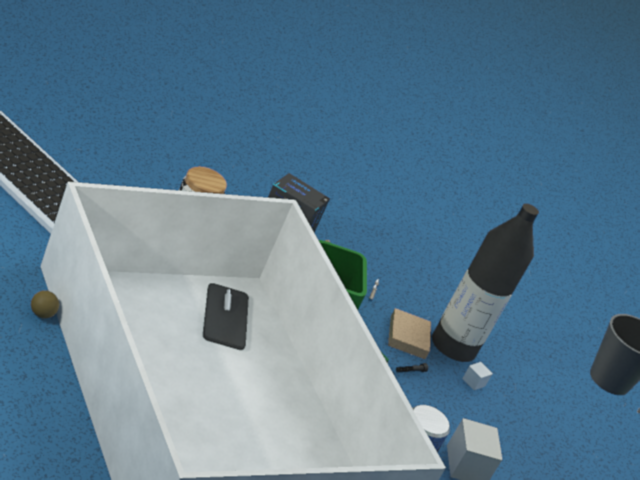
Q: Measure the straight-line distance from point (179, 379) to the bottle at (486, 287). (Unit: metres)
A: 0.6
Q: Measure the straight-line distance from the ball at (44, 304) to the block at (477, 376). (Unit: metres)
A: 0.8
Q: Measure the straight-line distance from point (156, 47) to point (296, 166). (Unit: metres)
A: 0.4
